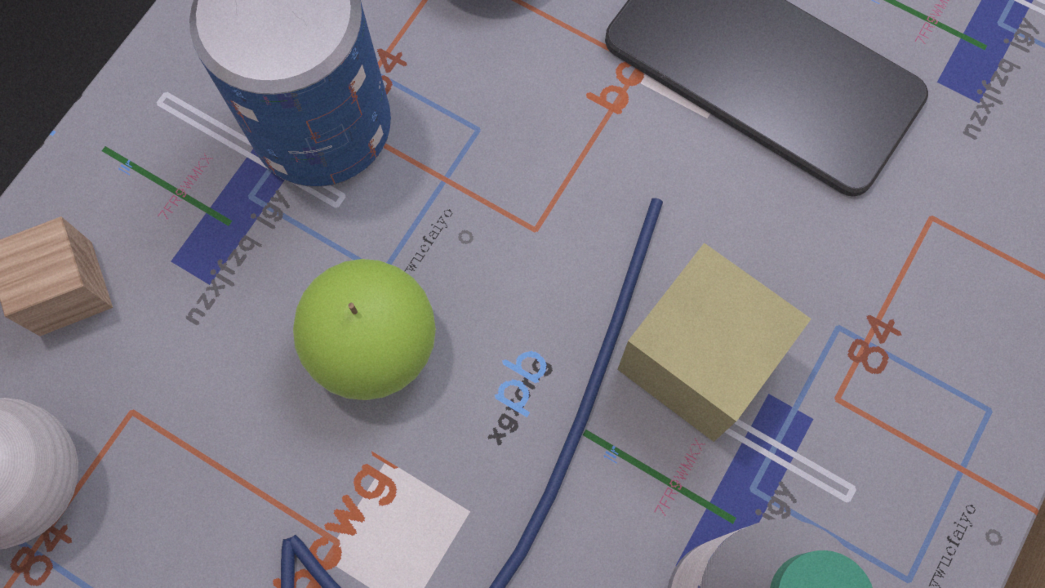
the cube at (711, 342) z distance from camera: 461 millimeters
far object the phone at (776, 81) vs the can at (297, 82): the phone
distance camera to the surface at (1000, 485): 499 millimeters
the surface at (691, 79) distance from viewpoint: 552 millimeters
the surface at (1024, 474) depth value: 501 millimeters
the surface at (762, 348) camera depth: 460 millimeters
lens-to-surface at (5, 492) distance: 442 millimeters
